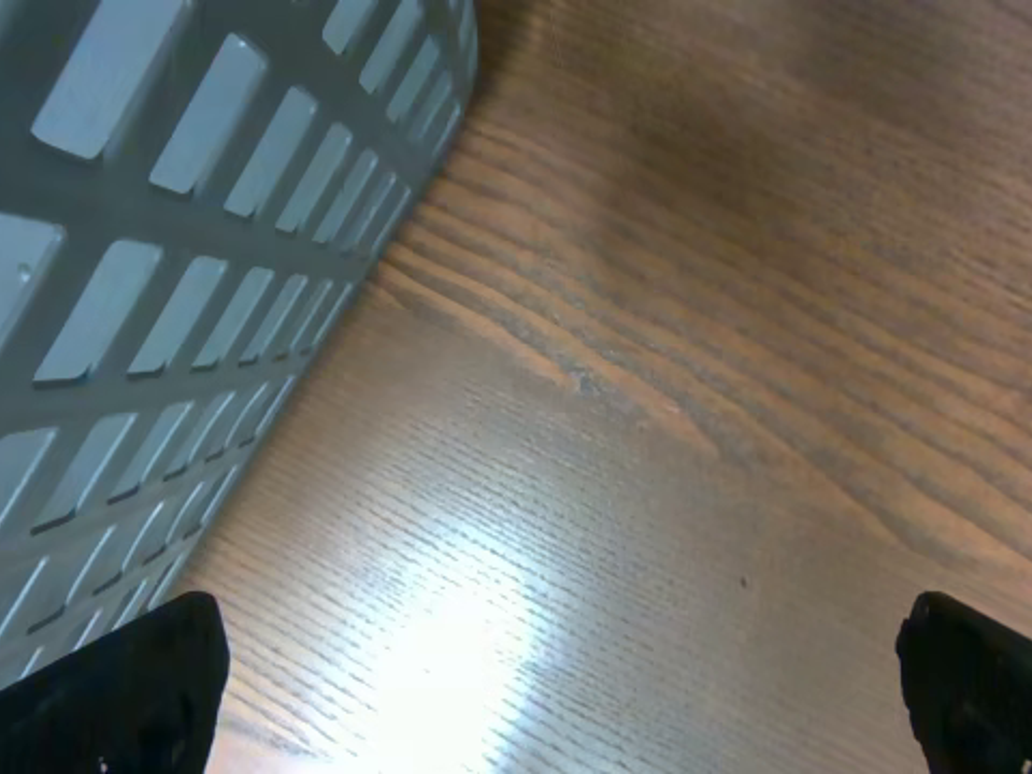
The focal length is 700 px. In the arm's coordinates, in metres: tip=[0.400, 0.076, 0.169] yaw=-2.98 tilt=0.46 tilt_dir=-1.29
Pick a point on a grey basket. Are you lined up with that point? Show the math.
Grey basket: pixel (151, 162)
Spot straight below the gripper: (580, 473)
Error right in the picture ≈ -0.061 m
Error up in the picture ≈ 0.067 m
Picture right, in the arm's axes = (cos(yaw), sin(yaw)) = (cos(-2.98), sin(-2.98)) = (-0.987, -0.161)
Picture up, in the arm's axes = (-sin(yaw), cos(yaw)) = (0.161, -0.987)
Move = error right × picture right + error up × picture up = -0.061 × (-0.987, -0.161) + 0.067 × (0.161, -0.987) = (0.071, -0.056) m
Target = tip + move = (0.400, 0.076) + (0.071, -0.056) = (0.471, 0.020) m
Length of the move = √(0.071² + (-0.056)²) = 0.090 m
Lined up (within 0.02 m)? 0.090 ≥ 0.02, so no
